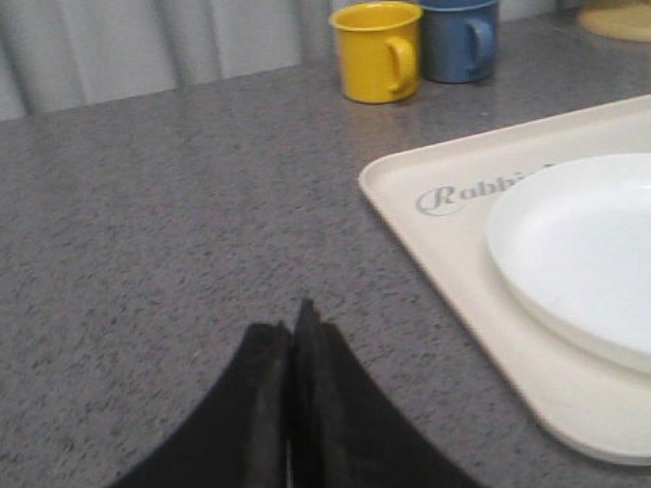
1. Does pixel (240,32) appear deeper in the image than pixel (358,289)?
Yes
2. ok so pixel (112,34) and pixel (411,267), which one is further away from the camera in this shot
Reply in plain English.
Pixel (112,34), I'd say.
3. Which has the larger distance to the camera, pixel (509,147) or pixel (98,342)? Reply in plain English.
Pixel (509,147) is the farther one.
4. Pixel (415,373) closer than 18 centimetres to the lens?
No
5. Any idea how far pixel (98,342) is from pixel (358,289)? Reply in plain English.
Roughly 14.0 centimetres.
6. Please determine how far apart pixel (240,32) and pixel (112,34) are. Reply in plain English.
12.1 centimetres or so.
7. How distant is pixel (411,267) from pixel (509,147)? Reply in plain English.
That's roughly 15.5 centimetres.
